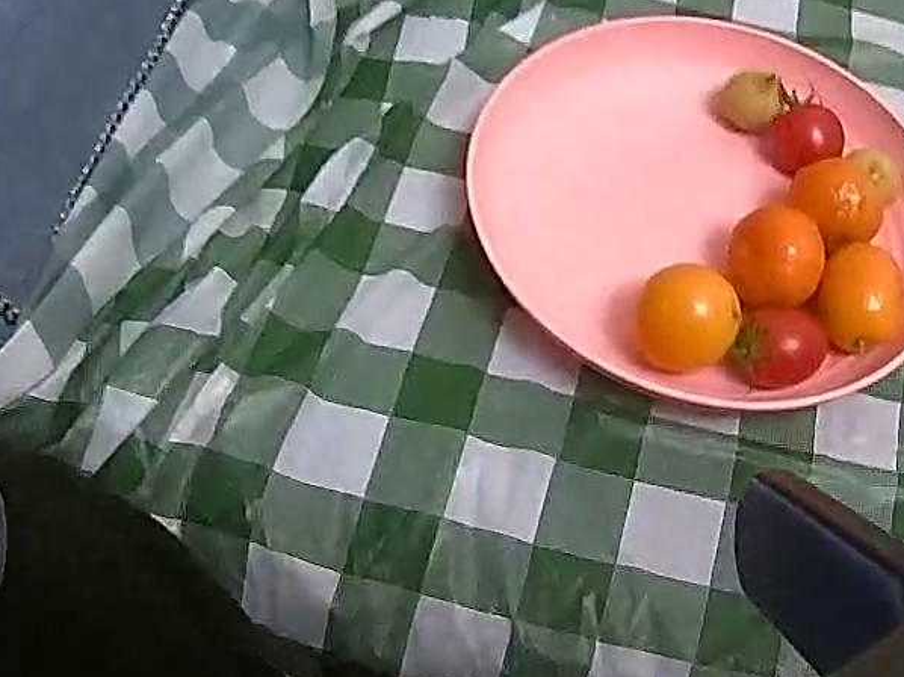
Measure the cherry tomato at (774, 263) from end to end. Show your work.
Physical span: about 3.7 cm
Opposite edges: (774, 204), (774, 306)
Span in pixels = 306 - 204 = 102 px
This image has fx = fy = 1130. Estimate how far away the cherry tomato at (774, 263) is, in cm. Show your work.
Distance = focal length * physical span / span in pixels = 1130 * 3.7 / 102 = 41.0 cm
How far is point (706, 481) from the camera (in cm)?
37.1
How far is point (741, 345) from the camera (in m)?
0.381
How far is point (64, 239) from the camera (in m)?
0.384
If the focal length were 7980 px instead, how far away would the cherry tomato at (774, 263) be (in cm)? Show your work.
Distance = focal length * physical span / span in pixels = 7980 * 3.7 / 102 = 289.5 cm
